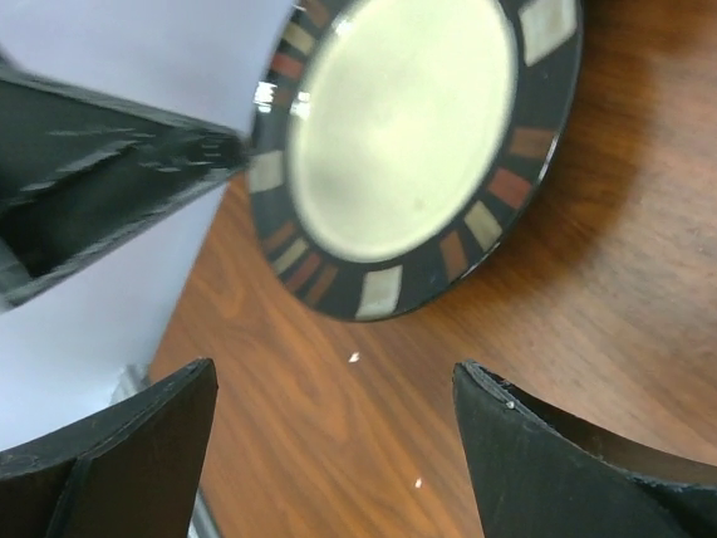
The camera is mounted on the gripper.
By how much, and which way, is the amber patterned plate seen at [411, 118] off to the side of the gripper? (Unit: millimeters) right by 41
